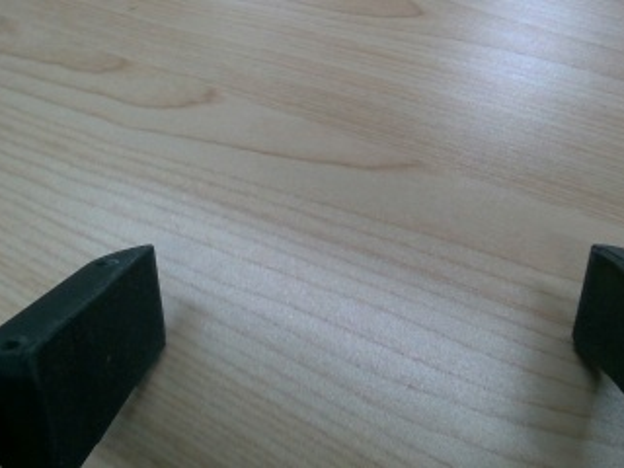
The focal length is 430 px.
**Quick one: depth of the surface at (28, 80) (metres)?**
About 0.137 metres.

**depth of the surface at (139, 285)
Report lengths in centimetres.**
About 7.8 centimetres.

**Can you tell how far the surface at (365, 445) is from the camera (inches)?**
About 3.4 inches.

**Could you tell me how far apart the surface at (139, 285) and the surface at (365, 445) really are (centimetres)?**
About 5.4 centimetres.

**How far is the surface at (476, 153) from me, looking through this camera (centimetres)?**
About 11.6 centimetres.

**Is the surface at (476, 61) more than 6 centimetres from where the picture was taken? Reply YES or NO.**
YES.

